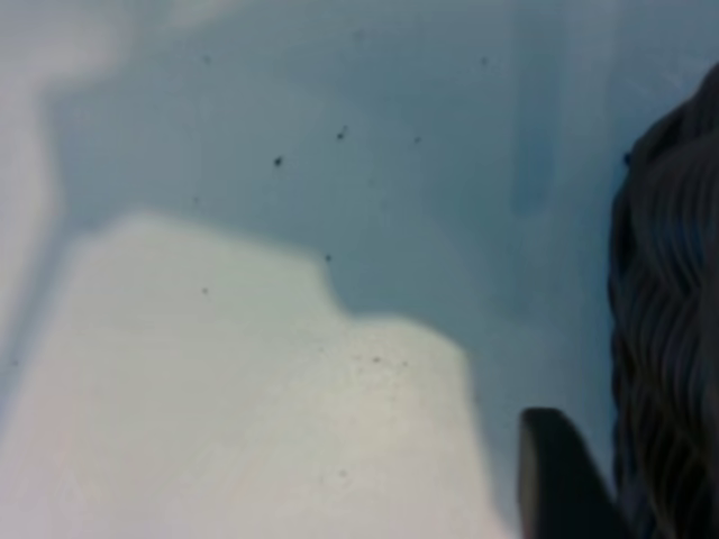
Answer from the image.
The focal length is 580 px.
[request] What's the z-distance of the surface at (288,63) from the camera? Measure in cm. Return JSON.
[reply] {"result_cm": 11.1}
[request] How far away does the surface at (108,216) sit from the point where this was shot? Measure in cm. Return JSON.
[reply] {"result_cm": 11.4}
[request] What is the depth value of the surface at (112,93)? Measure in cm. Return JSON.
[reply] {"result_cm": 11.0}
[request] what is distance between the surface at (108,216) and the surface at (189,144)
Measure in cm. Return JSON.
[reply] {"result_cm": 2.1}
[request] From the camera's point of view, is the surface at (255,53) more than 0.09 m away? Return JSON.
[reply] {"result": true}
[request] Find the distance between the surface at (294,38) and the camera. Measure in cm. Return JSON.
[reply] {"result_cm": 11.0}
